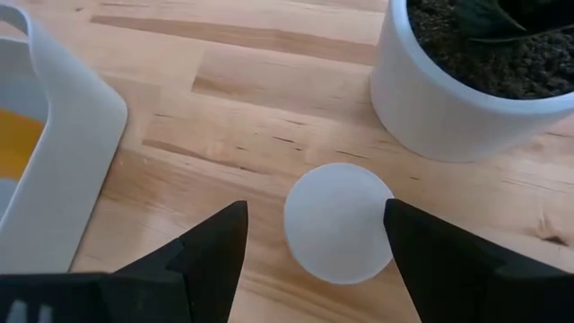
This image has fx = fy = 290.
Q1. How far should the hand move laterally to line up with the white plant pot located at (455, 124) (millimeters)?
A1. right by 62 mm

Q2. how far ahead of the gripper tips is the potted plant located at (473, 74) along its axis
Give it in millimeters.
A2. approx. 31 mm

Q3. Self-check: in my camera frame, up or down to aim at the potted plant located at (473, 74)?
A3. up

Q4. vertical gripper-frame offset to the white plant pot located at (455, 124) (millimeters)?
A4. up by 26 mm

Q5. What depth would a depth sensor at the camera report for the white plant pot located at (455, 124) (millimeters)?
A5. approx. 130 mm

Q6. How far left or right of the fingertips is the potted plant located at (473, 74) (millimeters)?
A6. right by 65 mm

